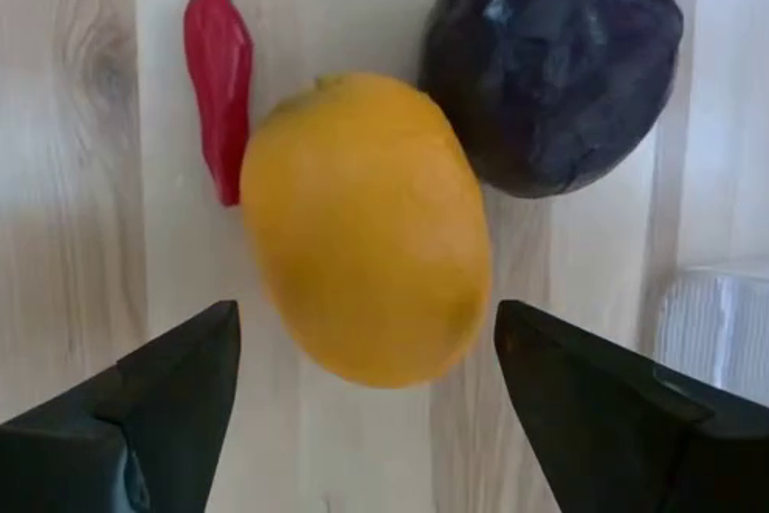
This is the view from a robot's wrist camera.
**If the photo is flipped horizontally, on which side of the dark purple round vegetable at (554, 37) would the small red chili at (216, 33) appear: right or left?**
right

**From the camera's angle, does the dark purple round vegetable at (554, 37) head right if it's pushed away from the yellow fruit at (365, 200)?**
yes

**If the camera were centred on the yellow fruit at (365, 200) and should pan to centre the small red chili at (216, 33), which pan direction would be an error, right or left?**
right

